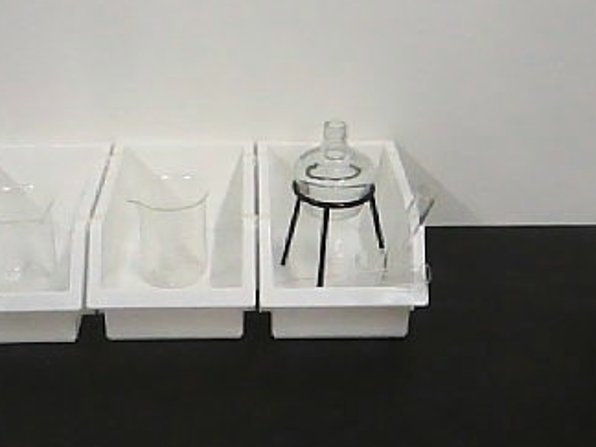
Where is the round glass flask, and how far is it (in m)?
(332, 188), 0.894 m
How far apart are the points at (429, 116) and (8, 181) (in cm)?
47.3
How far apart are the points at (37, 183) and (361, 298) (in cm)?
39.8
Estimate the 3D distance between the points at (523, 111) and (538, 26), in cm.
9.7
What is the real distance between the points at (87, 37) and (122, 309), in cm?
30.1
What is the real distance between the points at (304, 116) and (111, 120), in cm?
21.3
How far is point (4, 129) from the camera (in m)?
1.001
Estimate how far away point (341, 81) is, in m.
0.988
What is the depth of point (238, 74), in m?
0.983
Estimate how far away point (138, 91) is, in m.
0.986
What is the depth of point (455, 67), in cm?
98.1
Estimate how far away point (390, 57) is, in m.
0.977
